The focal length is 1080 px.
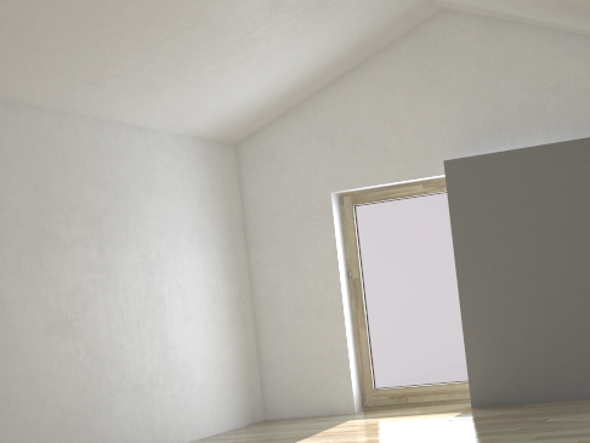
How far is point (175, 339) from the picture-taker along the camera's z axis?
958 cm

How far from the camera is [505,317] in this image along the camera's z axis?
30.7ft

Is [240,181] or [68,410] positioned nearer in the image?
[68,410]

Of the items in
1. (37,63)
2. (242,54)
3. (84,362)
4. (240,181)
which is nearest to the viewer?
(37,63)

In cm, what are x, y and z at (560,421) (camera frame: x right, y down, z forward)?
(195, 147, 771)

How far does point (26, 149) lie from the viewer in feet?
27.0

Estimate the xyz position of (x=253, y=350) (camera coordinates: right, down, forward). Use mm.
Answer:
(-408, 1279, 10744)

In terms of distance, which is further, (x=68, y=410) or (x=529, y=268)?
(x=529, y=268)

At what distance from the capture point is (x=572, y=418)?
7.83 m

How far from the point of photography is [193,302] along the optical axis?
32.5 ft

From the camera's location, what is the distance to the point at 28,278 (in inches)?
316

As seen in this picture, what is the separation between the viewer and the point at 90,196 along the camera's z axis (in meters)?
8.81

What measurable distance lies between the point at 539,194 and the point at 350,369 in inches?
101

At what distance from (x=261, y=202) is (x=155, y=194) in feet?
4.97

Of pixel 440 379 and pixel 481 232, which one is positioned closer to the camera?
pixel 481 232

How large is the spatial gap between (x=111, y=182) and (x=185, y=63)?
1163 mm

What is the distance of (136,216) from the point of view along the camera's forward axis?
9.33 meters

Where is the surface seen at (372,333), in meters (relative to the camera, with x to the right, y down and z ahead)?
(0.76, 1.10, 10.51)

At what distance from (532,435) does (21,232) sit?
3919mm

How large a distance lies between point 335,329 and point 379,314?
45cm

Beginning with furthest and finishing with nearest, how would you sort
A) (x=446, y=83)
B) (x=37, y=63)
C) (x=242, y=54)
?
(x=446, y=83) > (x=242, y=54) > (x=37, y=63)

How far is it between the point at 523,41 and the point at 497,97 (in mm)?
552

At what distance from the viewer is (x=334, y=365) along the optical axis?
34.3 feet
